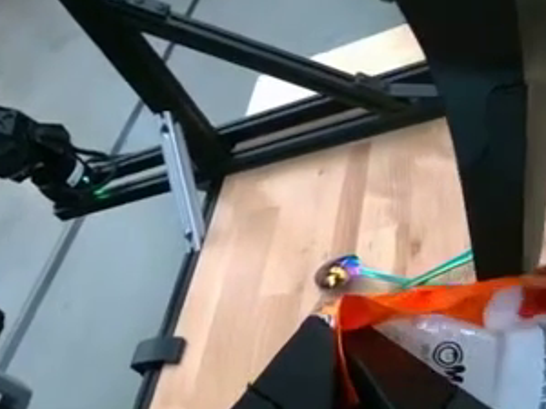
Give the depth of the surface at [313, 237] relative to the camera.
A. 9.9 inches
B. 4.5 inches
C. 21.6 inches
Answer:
C. 21.6 inches
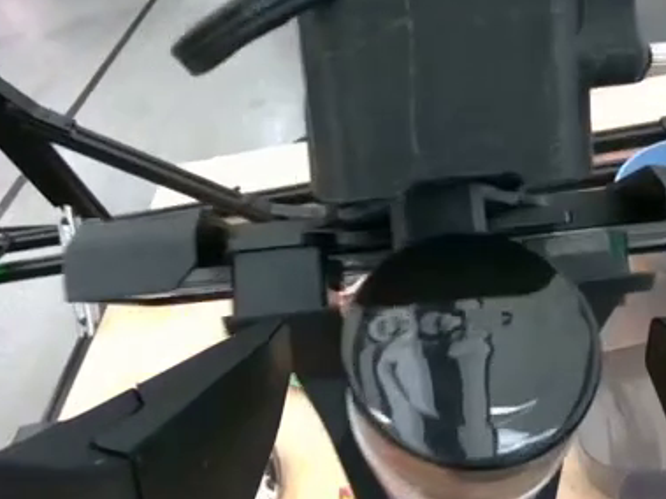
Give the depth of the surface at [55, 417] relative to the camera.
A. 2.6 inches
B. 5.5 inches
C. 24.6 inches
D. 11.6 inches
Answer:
C. 24.6 inches
